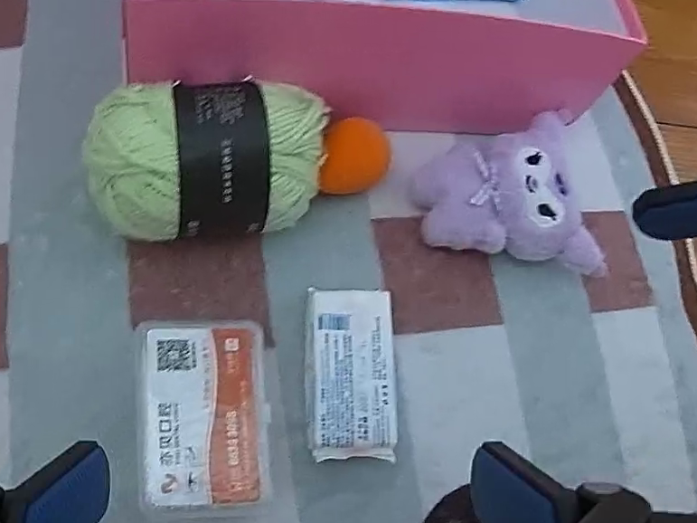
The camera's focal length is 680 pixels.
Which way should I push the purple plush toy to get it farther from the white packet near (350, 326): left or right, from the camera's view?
Right.
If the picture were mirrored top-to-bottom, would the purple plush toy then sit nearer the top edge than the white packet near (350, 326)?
No.
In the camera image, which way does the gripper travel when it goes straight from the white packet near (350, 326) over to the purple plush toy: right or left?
Right.
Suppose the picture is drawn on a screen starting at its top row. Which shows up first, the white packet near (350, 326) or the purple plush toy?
The purple plush toy.
